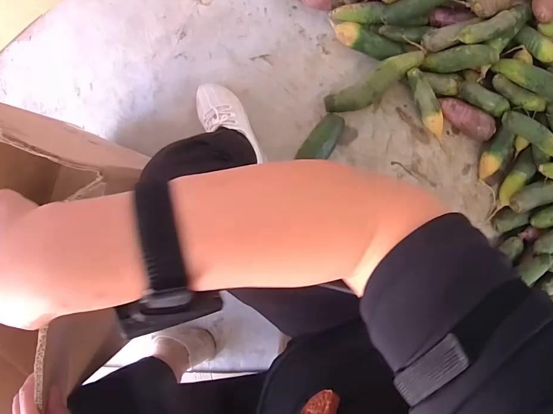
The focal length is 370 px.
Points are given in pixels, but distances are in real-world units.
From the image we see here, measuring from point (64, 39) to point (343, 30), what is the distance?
767 millimetres

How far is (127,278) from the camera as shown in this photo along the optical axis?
153 mm

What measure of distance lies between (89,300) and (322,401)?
0.20 metres

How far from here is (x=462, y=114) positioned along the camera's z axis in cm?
69.2

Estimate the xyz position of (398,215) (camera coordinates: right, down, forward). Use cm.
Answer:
(6.0, 0.5, 17.6)

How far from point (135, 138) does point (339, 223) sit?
0.75m

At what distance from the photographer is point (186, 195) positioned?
0.17m

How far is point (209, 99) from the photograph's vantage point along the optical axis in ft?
2.40

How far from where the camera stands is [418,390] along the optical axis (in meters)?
0.14

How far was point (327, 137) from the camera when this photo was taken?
717 millimetres

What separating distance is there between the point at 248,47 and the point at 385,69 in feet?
1.01

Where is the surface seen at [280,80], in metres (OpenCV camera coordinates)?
(0.005, -0.276, 0.770)

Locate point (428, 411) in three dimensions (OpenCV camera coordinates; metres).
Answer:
(0.065, 0.095, 0.138)

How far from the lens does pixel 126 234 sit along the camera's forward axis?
155mm

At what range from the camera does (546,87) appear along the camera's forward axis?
579mm

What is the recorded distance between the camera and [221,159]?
0.38 metres
